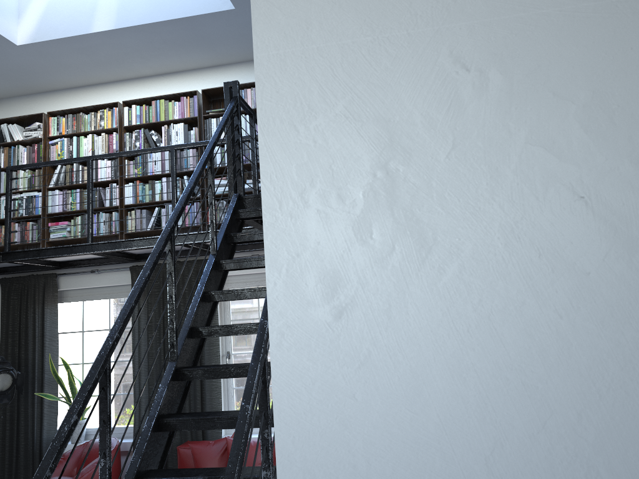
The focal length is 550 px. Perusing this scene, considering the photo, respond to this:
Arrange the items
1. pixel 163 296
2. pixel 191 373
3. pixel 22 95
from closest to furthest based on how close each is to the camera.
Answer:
pixel 191 373
pixel 163 296
pixel 22 95

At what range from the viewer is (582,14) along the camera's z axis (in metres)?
0.89

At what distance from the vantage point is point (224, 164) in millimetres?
5651

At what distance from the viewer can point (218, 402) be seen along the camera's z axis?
17.9 ft

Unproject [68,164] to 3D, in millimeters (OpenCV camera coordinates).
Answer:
(-2786, -581, 6134)

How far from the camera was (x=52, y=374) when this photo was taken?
18.4ft

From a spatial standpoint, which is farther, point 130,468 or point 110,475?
point 130,468

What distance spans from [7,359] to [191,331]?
14.4 ft

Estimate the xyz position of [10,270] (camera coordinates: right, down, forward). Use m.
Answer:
(-3.43, 0.59, 6.13)

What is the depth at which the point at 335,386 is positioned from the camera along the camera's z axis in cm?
86

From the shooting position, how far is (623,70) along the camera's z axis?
86 centimetres

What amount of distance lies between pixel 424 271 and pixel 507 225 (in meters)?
0.15

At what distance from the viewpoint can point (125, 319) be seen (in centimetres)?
204

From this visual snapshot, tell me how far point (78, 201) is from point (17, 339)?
5.29 feet

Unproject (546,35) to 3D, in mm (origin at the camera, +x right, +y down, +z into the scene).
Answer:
(366, -294, 892)

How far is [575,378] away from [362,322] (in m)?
0.32

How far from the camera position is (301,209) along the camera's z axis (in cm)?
92

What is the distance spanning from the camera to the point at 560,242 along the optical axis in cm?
84

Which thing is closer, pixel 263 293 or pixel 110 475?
pixel 110 475

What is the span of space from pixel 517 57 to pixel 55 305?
6.08m

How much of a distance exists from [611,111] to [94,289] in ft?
20.0

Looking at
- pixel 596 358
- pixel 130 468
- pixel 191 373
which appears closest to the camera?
pixel 596 358
